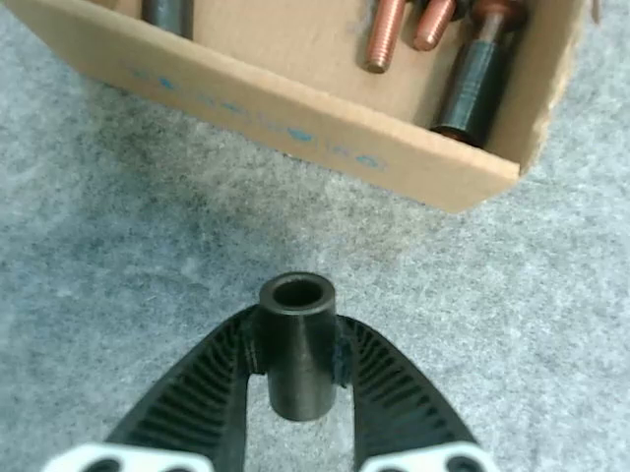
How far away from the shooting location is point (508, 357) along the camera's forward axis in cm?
15.8

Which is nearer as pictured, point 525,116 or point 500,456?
point 525,116

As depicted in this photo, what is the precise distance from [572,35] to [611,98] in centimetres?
6.6

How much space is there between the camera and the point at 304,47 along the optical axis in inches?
6.69

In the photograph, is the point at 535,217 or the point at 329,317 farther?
the point at 535,217

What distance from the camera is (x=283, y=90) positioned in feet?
0.375

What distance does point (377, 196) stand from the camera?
165mm

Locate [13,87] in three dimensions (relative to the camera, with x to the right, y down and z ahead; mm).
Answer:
(-118, -56, 167)

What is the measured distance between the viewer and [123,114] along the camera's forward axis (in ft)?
0.546

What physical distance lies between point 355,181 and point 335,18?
0.211 feet

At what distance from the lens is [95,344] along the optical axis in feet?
0.511

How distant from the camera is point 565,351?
0.159m

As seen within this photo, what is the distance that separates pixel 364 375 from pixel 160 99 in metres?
0.121

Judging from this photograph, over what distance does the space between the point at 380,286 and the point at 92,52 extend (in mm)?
121

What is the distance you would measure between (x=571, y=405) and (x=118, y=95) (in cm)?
19.9

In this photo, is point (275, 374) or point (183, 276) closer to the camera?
point (275, 374)

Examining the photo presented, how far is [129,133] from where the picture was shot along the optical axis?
6.52 inches

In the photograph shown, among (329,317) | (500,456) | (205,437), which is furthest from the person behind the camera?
(500,456)

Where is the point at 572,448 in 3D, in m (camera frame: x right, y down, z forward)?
(0.086, 0.074, 0.155)

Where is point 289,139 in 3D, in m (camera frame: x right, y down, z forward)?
(-0.012, -0.032, 0.147)

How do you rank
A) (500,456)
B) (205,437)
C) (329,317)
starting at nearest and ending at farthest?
(205,437), (329,317), (500,456)

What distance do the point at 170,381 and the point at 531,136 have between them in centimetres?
10.7

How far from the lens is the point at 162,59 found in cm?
12.2
